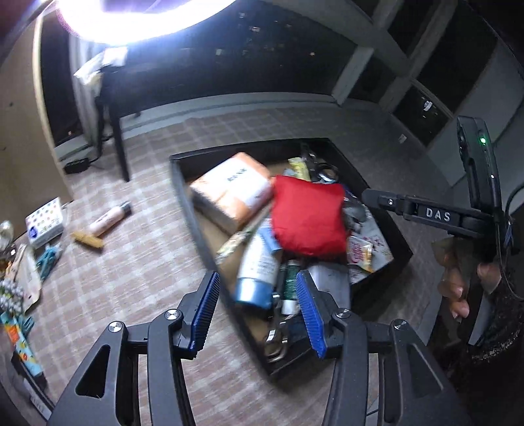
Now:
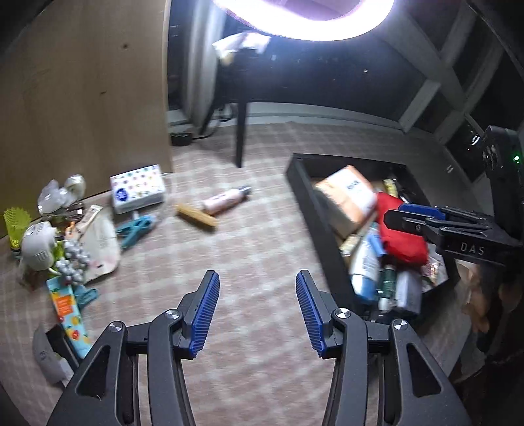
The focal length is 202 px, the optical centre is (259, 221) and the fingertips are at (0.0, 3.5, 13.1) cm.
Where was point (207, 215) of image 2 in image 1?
[94, 237]
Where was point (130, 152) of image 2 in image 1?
[36, 192]
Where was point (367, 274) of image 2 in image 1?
[258, 276]
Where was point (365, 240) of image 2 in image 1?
[257, 235]
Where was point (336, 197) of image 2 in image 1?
[210, 193]
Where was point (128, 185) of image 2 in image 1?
[37, 222]
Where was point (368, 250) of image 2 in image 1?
[261, 247]
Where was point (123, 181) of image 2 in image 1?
[33, 220]
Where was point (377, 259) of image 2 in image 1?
[272, 256]
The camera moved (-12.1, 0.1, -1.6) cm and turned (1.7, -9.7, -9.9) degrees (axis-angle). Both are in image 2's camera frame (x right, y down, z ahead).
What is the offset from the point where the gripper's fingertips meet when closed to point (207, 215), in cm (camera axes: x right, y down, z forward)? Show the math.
Match in image 1: (94, 237)
Lens distortion: too large to triangulate
Depth by eye ≈ 25.5 cm
Right of the camera ≈ -6.8 cm
Down from the camera ≈ -0.7 cm
Offset = (right, down, depth) - fingertips = (-6.8, -0.7, 25.5) - (0.0, 3.5, 13.1) = (-6.8, -4.2, 12.4) cm
Between the fingers? no
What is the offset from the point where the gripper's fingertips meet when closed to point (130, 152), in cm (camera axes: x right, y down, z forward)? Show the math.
Match in image 1: (36, 192)
Lens distortion: too large to triangulate
Depth by eye ≈ 22.5 cm
Right of the camera ≈ -17.8 cm
Down from the camera ≈ -9.4 cm
Offset = (right, down, depth) - fingertips = (-17.8, -9.4, 22.5) - (0.0, 3.5, 13.1) = (-17.8, -12.9, 9.4) cm
Between the fingers? no
